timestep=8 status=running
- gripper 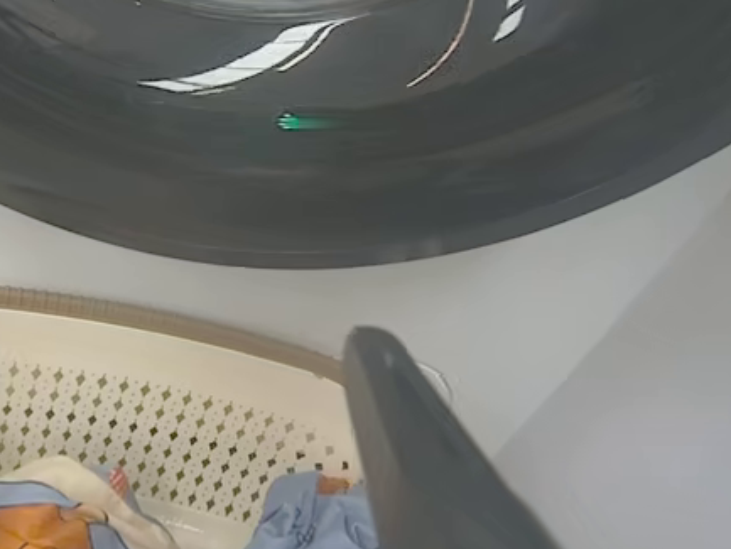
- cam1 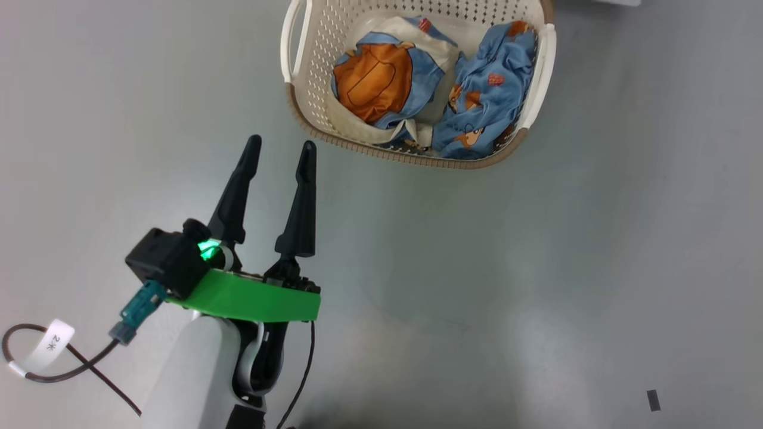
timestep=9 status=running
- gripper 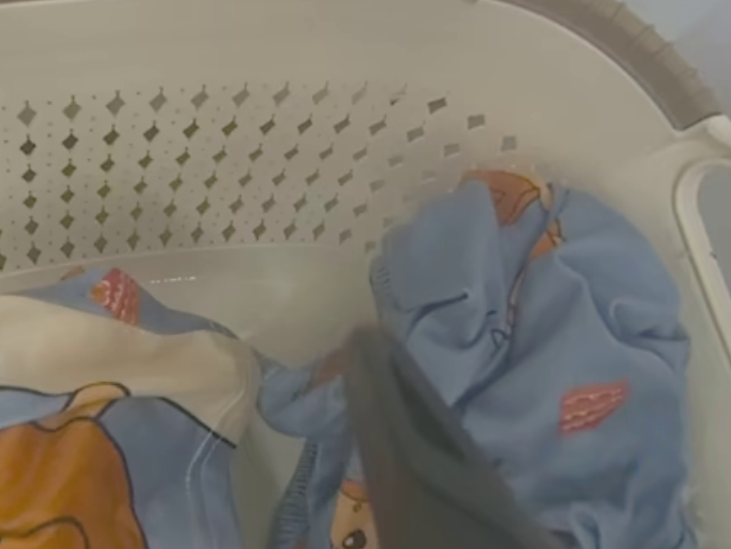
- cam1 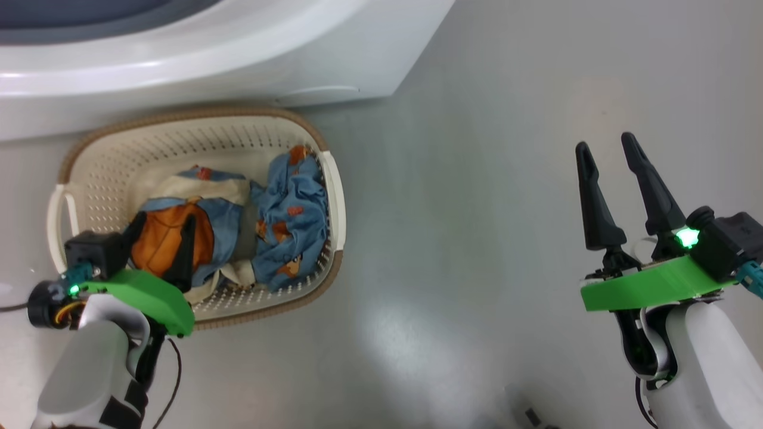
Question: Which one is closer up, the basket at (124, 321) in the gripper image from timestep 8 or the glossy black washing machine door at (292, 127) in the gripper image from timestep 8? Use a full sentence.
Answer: Between the basket at (124, 321) in the gripper image from timestep 8 and the glossy black washing machine door at (292, 127) in the gripper image from timestep 8, the lens is nearest to the glossy black washing machine door.

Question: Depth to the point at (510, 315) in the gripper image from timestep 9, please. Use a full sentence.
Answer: The point at (510, 315) in the gripper image from timestep 9 sits 22.9 cm from the camera.

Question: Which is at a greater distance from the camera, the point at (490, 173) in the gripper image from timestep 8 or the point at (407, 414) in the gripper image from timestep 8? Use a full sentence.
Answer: Of the point at (490, 173) in the gripper image from timestep 8 and the point at (407, 414) in the gripper image from timestep 8, the more distant from the viewpoint is the point at (490, 173) in the gripper image from timestep 8.

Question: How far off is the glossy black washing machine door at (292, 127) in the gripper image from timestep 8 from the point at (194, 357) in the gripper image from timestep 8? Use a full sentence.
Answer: distance from the point at (194, 357) in the gripper image from timestep 8 to the glossy black washing machine door at (292, 127) in the gripper image from timestep 8 is roughly 17.2 cm

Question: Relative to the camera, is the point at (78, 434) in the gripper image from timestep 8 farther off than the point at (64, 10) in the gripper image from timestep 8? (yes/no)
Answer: Yes.

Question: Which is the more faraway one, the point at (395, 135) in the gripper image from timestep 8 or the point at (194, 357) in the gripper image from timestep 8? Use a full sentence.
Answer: Out of the point at (395, 135) in the gripper image from timestep 8 and the point at (194, 357) in the gripper image from timestep 8, the one further from the camera is the point at (194, 357) in the gripper image from timestep 8.

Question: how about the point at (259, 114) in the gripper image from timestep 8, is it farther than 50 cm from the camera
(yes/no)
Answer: No.

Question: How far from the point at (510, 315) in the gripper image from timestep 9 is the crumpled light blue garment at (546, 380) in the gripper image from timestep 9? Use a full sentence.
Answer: In the real scene, the crumpled light blue garment at (546, 380) in the gripper image from timestep 9 and the point at (510, 315) in the gripper image from timestep 9 are separated by 1.9 cm, point to point.

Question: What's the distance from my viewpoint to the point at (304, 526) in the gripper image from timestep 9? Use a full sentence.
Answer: The estimated depth of the point at (304, 526) in the gripper image from timestep 9 from the camera is 27.4 cm.

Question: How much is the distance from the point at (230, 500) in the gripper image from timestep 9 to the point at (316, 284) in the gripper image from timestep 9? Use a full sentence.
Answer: The direct distance between the point at (230, 500) in the gripper image from timestep 9 and the point at (316, 284) in the gripper image from timestep 9 works out to 8.9 cm.

